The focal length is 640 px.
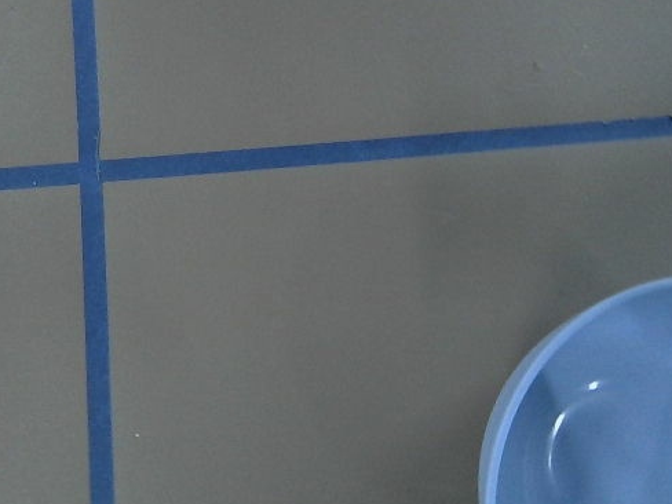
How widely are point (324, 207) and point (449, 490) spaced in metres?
0.133

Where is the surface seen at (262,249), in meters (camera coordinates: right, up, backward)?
(-0.032, 0.001, -0.280)

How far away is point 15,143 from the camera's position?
276mm

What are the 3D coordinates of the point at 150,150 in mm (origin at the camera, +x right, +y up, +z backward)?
(-82, 45, -280)

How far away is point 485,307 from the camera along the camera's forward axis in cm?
28.4

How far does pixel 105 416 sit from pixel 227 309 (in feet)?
0.223

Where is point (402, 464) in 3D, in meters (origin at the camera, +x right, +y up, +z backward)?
(0.028, -0.091, -0.276)

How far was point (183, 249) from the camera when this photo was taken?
27.8 centimetres

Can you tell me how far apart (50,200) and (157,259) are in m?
0.054

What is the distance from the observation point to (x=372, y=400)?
27.8 cm

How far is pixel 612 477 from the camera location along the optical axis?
0.273 metres

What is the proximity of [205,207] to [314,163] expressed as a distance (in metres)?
0.052

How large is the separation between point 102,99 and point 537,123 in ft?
0.644

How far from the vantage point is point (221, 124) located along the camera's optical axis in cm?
28.2

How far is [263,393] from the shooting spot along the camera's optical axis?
275 millimetres

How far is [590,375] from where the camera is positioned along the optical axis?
0.274 m

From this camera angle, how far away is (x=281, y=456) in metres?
0.274

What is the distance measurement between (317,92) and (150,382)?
0.480 feet
